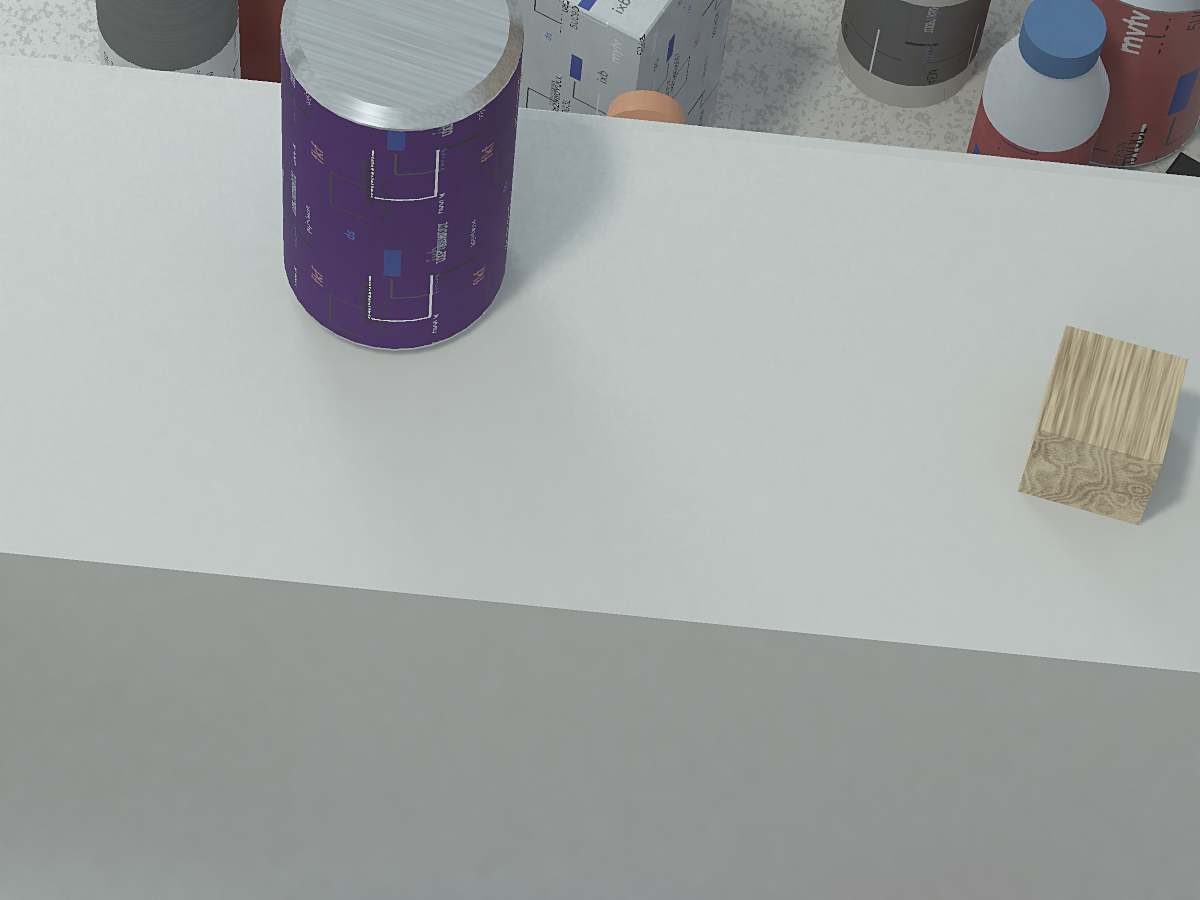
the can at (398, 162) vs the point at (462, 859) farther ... point at (462, 859)
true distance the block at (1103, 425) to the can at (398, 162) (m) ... 0.216
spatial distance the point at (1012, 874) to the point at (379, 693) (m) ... 0.221
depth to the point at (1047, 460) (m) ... 1.100
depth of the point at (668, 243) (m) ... 1.154
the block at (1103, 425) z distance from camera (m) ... 1.089
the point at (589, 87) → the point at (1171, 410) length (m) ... 0.309
